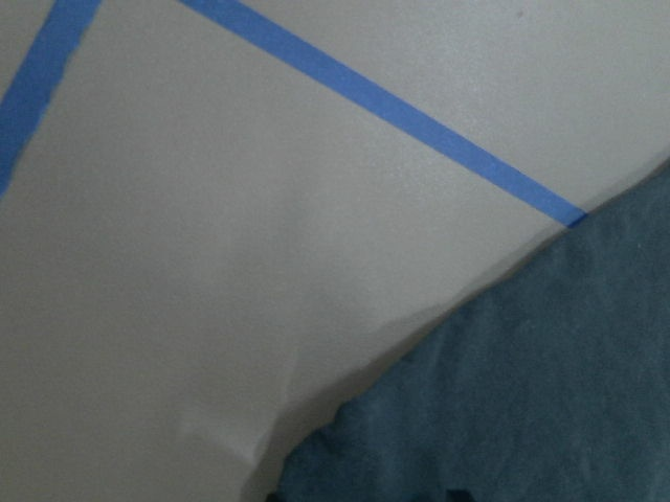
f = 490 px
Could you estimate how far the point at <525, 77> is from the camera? 19.3 centimetres.
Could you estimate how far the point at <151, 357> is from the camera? 13.6 centimetres.
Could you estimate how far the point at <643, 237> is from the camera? 20.4 centimetres.
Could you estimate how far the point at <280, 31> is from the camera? 15.4 centimetres.
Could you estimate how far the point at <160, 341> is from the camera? 13.7 centimetres.
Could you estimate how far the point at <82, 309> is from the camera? 12.9 centimetres.
